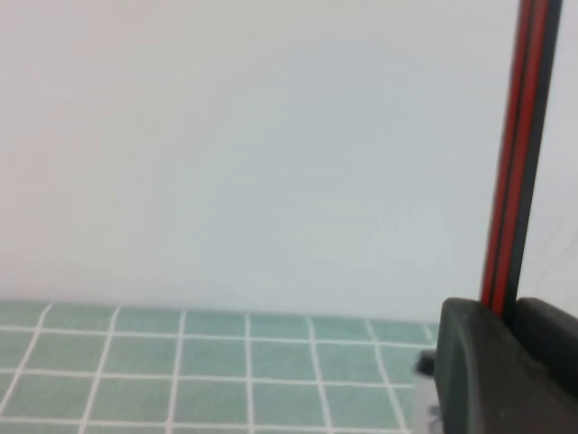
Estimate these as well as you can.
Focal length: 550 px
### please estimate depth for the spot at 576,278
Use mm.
455 millimeters

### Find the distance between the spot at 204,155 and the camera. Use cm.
38.2 centimeters

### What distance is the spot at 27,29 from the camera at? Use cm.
33.5 centimeters

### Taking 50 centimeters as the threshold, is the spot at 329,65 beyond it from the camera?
no

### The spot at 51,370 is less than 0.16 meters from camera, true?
no

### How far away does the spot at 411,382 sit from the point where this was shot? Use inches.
15.5 inches

